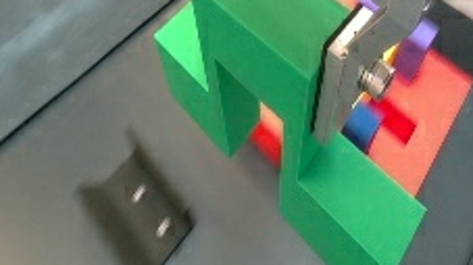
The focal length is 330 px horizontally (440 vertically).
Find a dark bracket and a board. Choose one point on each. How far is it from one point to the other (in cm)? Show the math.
Dark bracket: at (138, 207), depth ≈ 41.7 cm
Board: at (440, 111), depth ≈ 42.2 cm
Offset across the image ≈ 40.4 cm
Depth offset = 42.2 − 41.7 = 0.5 cm
Total distance = √(offset across the image² + depth offset²) = √(40.4² + 0.5²) = 40.4 cm
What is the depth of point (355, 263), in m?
0.155
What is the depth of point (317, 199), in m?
0.153
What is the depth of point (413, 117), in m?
0.418
